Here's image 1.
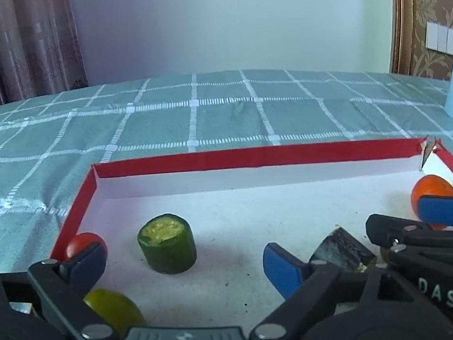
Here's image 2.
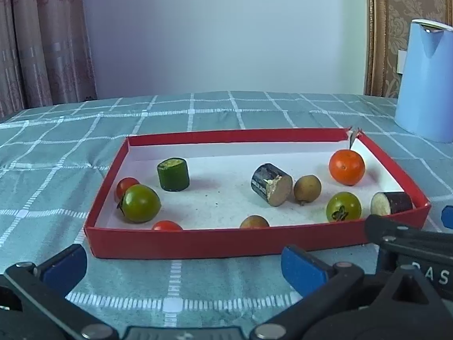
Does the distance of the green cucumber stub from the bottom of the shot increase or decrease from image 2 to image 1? decrease
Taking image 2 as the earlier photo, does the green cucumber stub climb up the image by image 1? no
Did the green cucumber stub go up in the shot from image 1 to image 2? yes
